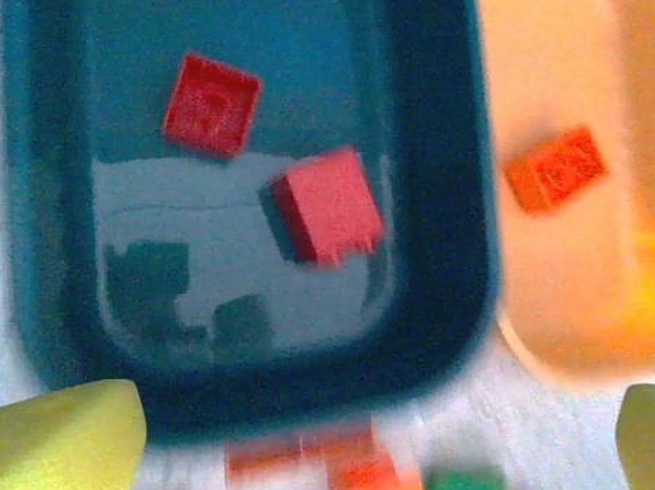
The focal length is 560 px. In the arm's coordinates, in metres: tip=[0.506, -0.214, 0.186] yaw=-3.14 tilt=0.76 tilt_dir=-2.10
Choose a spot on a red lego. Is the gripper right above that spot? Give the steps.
Red lego: at (215, 95)
Spot straight below the gripper: (218, 343)
Gap right in the image ≈ -0.007 m
Gap up in the image ≈ 0.107 m
Image right, in the arm's axes = (cos(yaw), sin(yaw)) = (cos(-3.14), sin(-3.14)) = (-1.000, -0.002)
Image up, in the arm's axes = (-sin(yaw), cos(yaw)) = (0.002, -1.000)
Move = gap right * image right + gap up * image up = -0.007 * (-1.000, -0.002) + 0.107 * (0.002, -1.000) = (0.007, -0.107) m
Goal = tip + move = (0.506, -0.214) + (0.007, -0.107) = (0.513, -0.321) m
Length of the move = sqrt(0.007^2 + (-0.107)^2) = 0.107 m
Lined up (within 0.02 m)? 0.107 >= 0.02, so no
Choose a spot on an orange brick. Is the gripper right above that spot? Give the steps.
Orange brick: at (546, 176)
Spot straight below the gripper: (218, 343)
Gap right in the image ≈ 0.155 m
Gap up in the image ≈ 0.081 m
Image right, in the arm's axes = (cos(yaw), sin(yaw)) = (cos(-3.14), sin(-3.14)) = (-1.000, -0.002)
Image up, in the arm's axes = (-sin(yaw), cos(yaw)) = (0.002, -1.000)
Move = gap right * image right + gap up * image up = 0.155 * (-1.000, -0.002) + 0.081 * (0.002, -1.000) = (-0.155, -0.081) m
Goal = tip + move = (0.506, -0.214) + (-0.155, -0.081) = (0.351, -0.295) m
Length of the move = sqrt((-0.155)^2 + (-0.081)^2) = 0.175 m
Lined up (within 0.02 m)? 0.175 >= 0.02, so no
